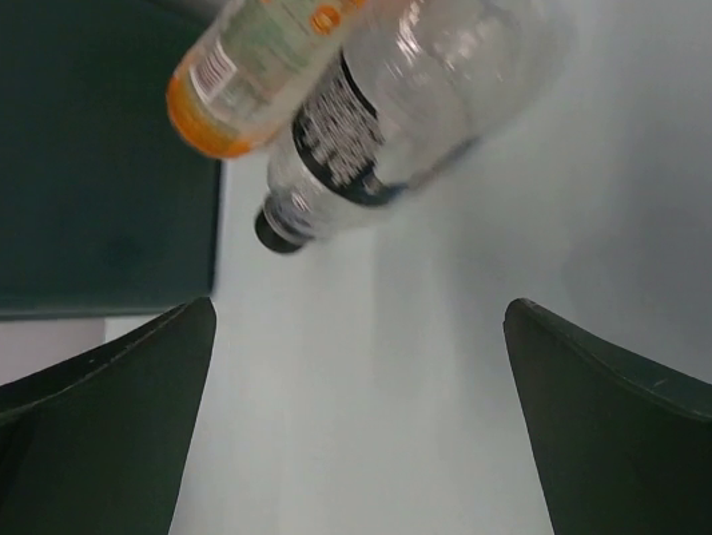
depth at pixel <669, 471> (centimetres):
7
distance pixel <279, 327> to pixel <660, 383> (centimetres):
24
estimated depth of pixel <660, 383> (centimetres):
9
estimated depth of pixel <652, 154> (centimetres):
15
